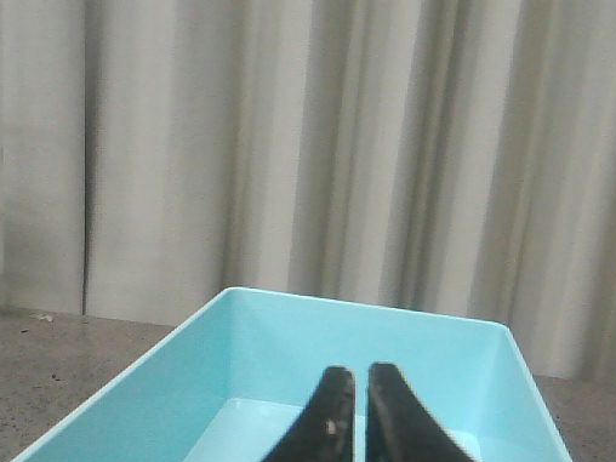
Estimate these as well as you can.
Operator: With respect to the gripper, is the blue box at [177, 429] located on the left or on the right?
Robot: Left
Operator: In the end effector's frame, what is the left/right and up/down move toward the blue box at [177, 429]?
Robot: 11.7cm left / 16.9cm down
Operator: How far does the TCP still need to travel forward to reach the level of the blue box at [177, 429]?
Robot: 24.0cm
